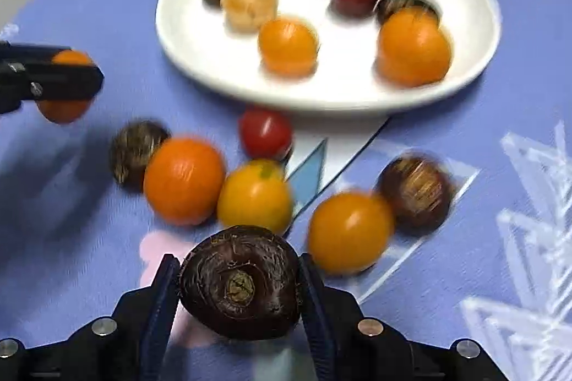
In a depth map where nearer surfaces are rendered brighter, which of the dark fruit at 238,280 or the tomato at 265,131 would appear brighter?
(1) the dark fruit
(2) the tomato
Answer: (1)
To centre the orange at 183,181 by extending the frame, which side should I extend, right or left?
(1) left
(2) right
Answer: (1)
